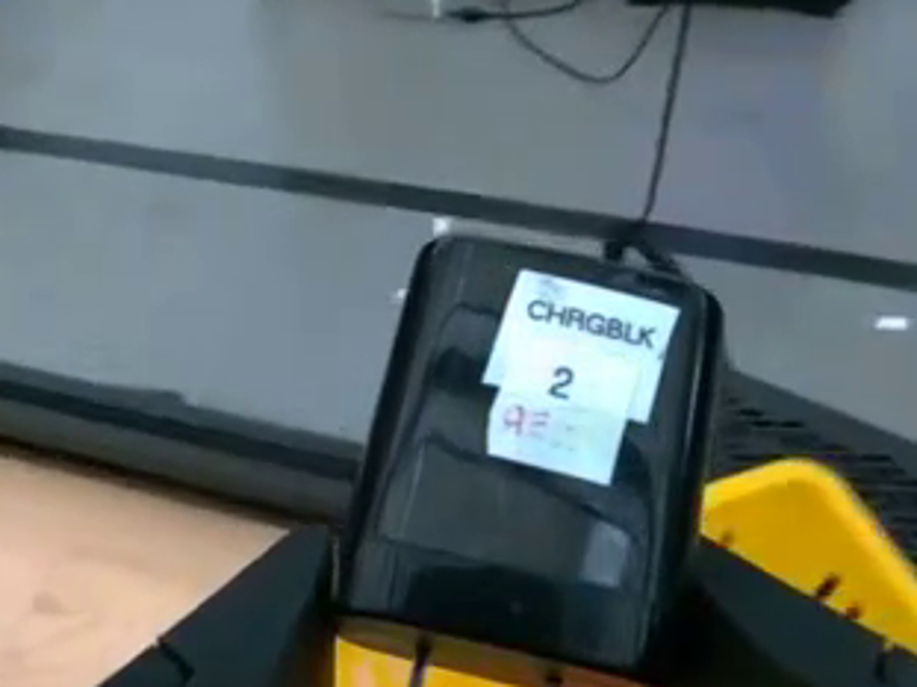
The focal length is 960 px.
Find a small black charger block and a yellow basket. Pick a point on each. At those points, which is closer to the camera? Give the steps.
Small black charger block: at (526, 496), depth ≈ 8.5 cm
Yellow basket: at (782, 511), depth ≈ 18.7 cm
Depths: 8.5 < 18.7
Closer: small black charger block
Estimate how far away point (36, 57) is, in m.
2.175
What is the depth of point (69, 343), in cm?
156.0
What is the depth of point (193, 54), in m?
2.138
